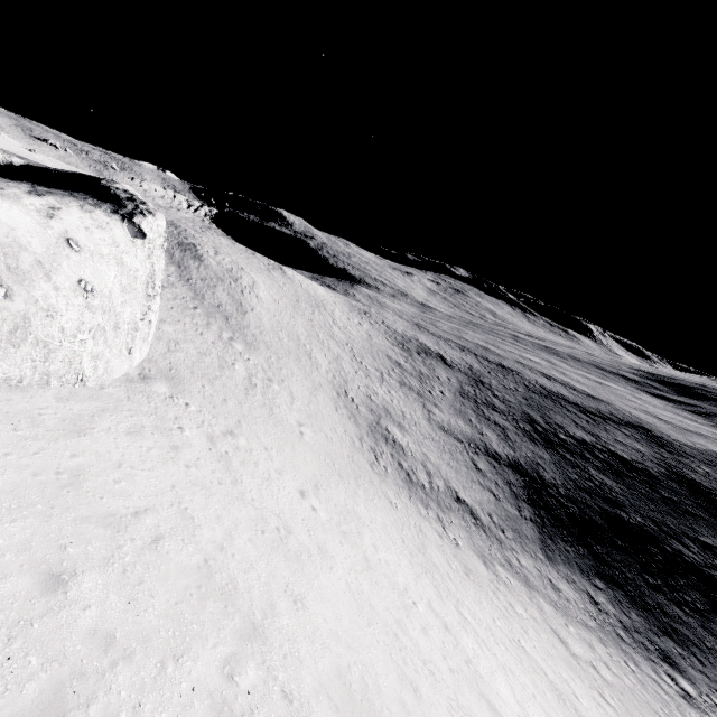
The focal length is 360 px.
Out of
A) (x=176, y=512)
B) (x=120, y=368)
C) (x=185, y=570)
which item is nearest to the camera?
(x=185, y=570)

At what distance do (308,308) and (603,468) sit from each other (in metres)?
48.0

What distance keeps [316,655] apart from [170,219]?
51.1m

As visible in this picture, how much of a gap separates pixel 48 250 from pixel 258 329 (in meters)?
23.5

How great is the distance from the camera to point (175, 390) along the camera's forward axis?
1862 centimetres

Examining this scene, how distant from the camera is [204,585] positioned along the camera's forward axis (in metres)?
8.78

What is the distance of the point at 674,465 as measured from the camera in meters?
58.1

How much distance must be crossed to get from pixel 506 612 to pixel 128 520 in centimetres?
2376

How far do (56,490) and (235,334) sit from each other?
24025mm

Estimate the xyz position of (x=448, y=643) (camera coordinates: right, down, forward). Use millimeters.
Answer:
(3756, 11874, 14930)

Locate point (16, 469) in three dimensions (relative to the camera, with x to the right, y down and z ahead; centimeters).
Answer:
(-785, 256, 822)

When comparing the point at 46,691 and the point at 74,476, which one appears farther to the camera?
the point at 74,476

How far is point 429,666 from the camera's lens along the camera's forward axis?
12.3 metres

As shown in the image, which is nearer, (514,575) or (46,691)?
(46,691)

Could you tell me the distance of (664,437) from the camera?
70.5m

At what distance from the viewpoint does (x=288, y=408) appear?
1104 inches

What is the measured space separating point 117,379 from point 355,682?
14.4 meters

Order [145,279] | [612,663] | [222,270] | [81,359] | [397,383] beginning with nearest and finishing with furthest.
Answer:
[81,359] → [145,279] → [612,663] → [222,270] → [397,383]

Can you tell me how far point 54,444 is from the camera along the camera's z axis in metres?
9.81

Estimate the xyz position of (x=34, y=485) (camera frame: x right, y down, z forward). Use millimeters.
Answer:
(-7386, 2896, 8164)

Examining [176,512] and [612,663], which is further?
[612,663]

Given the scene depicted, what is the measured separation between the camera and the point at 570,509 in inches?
1610

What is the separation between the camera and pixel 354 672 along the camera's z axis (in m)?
9.44
